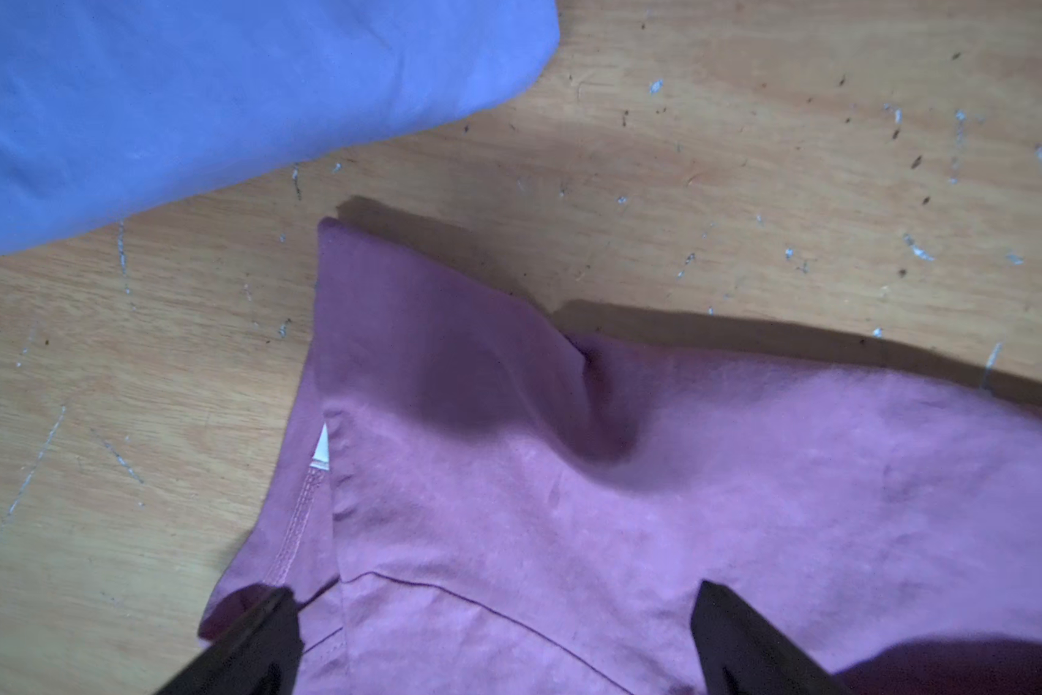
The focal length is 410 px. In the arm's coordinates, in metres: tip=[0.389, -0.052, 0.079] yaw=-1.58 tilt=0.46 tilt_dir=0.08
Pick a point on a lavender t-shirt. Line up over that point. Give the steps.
Lavender t-shirt: pixel (404, 331)
Where the gripper would land: (495, 506)
Gap right in the picture ≈ -0.035 m
Gap up in the picture ≈ 0.064 m
Picture right, in the arm's axes = (cos(yaw), sin(yaw)) = (cos(-1.58), sin(-1.58)) = (-0.009, -1.000)
Picture up, in the arm's axes = (-sin(yaw), cos(yaw)) = (1.000, -0.009)
Move = gap right × picture right + gap up × picture up = -0.035 × (-0.009, -1.000) + 0.064 × (1.000, -0.009) = (0.064, 0.034) m
Goal = tip + move = (0.389, -0.052) + (0.064, 0.034) = (0.453, -0.018) m
Distance to move = √(0.064² + 0.034²) = 0.072 m
Lined up before the move (within 0.02 m)? 0.072 ≥ 0.02, so no
